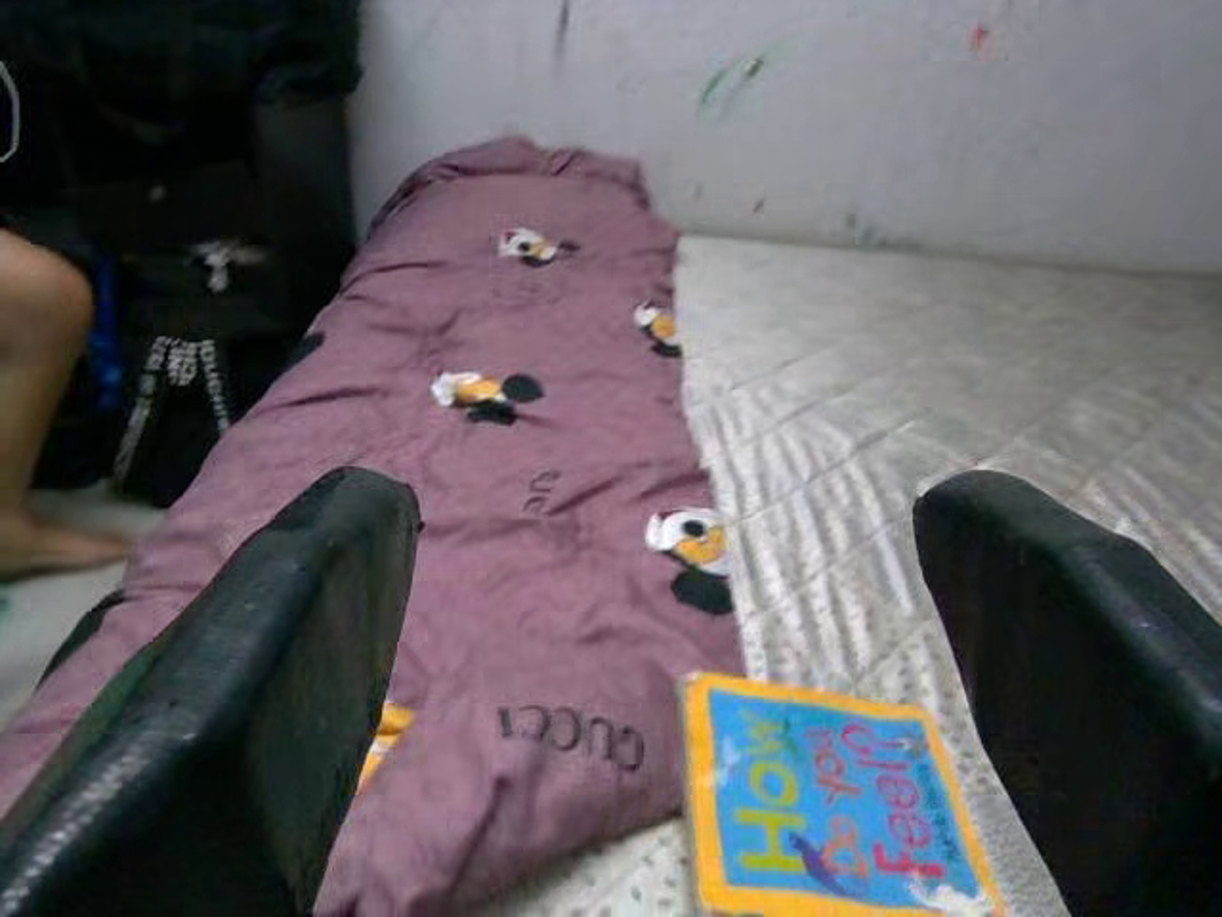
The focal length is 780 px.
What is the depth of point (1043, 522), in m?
0.080
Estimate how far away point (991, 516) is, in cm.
8.5
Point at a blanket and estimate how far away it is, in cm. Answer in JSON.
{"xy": [489, 537], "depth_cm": 61.6}
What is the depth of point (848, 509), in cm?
71.4
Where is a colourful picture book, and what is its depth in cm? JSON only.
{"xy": [829, 816], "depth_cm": 43.0}
